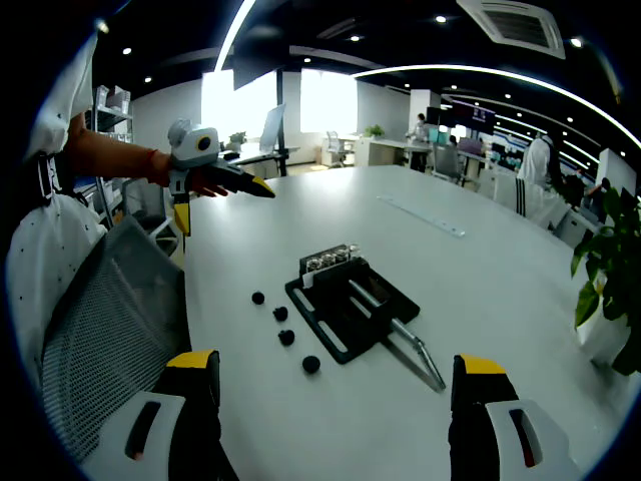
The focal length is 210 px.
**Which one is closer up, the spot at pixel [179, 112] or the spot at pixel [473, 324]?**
spot at pixel [473, 324]

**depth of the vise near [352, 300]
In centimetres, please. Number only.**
27.9

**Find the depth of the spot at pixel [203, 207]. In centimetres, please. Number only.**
60.0

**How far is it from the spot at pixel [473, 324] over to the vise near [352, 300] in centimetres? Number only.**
18.3

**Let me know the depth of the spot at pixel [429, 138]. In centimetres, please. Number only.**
331.4

